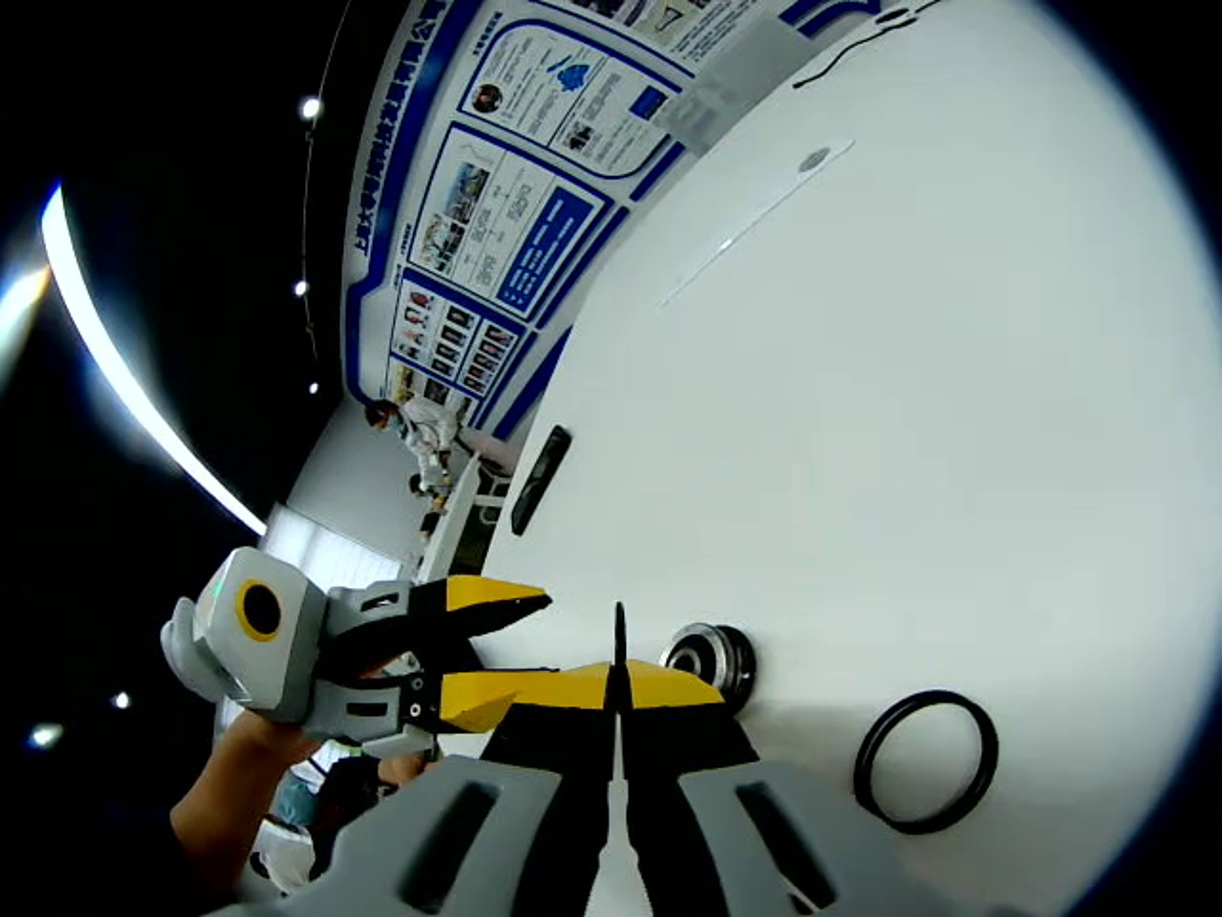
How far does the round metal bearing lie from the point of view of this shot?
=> Around 139 millimeters.
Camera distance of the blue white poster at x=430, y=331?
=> Around 2919 millimeters.
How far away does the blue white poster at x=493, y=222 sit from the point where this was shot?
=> Around 2042 millimeters.
